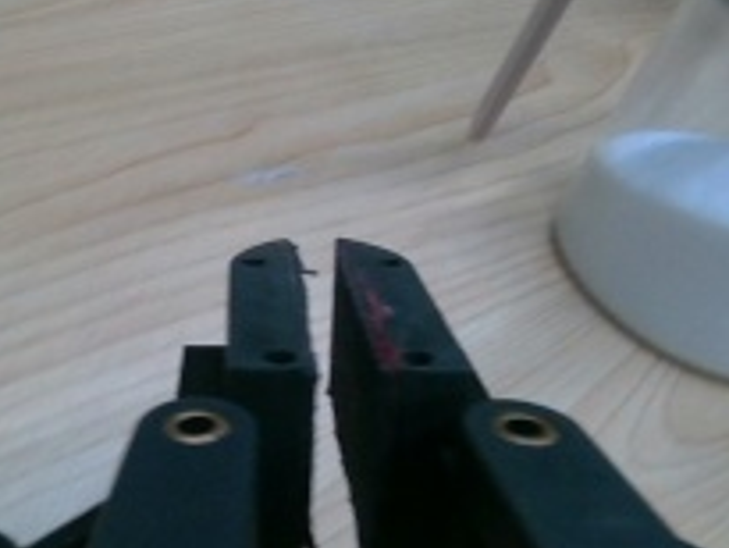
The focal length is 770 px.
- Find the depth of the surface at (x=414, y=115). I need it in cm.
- Around 25.0 cm
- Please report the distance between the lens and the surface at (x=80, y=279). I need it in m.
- Around 0.163 m
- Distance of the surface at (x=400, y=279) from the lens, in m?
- Around 0.098 m
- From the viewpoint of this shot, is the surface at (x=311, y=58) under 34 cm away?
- Yes
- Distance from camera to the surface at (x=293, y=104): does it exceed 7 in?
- Yes
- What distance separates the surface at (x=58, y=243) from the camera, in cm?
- Around 16.8 cm
